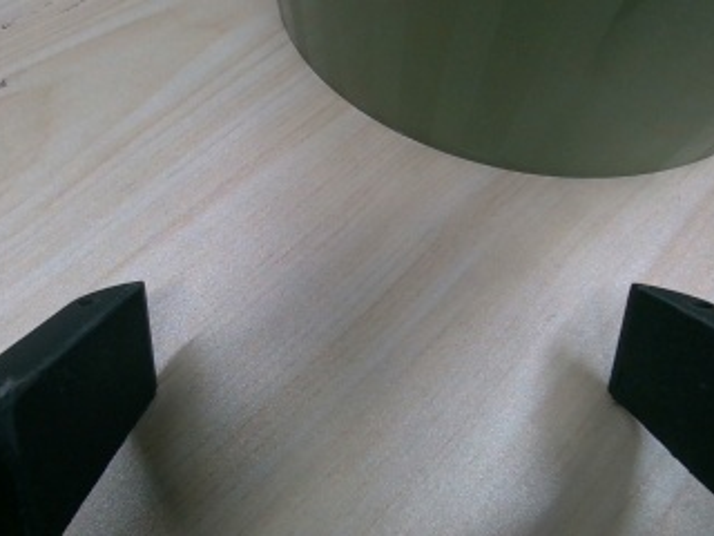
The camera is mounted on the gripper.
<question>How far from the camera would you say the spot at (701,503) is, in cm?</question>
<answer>9.1 centimetres</answer>
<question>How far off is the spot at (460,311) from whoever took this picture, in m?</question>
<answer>0.106 metres</answer>
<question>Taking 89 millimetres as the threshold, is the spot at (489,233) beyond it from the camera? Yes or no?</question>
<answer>yes</answer>
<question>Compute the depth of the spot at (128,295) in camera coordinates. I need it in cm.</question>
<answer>7.5 centimetres</answer>
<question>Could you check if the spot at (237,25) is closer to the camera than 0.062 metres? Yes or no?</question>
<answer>no</answer>
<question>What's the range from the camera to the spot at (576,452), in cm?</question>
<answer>9.4 centimetres</answer>
